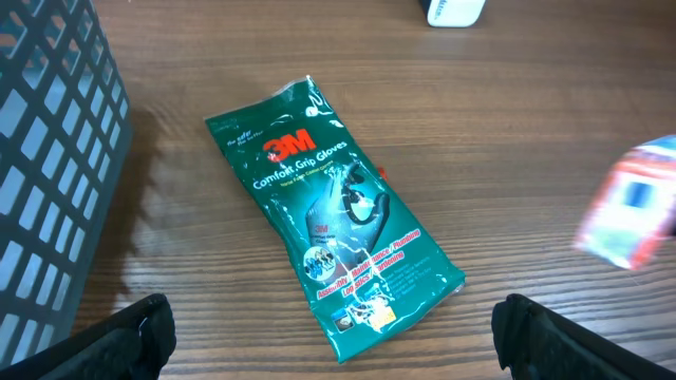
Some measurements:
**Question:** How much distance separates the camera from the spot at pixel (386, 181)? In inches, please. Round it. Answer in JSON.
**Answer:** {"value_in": 15}

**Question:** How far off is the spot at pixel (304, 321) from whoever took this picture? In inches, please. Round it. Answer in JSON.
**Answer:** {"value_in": 12}

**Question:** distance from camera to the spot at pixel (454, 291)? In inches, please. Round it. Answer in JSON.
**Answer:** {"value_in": 13}

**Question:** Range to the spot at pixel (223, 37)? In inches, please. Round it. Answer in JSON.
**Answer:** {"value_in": 19}

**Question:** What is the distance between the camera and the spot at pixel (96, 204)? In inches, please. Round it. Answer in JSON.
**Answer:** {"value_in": 12}

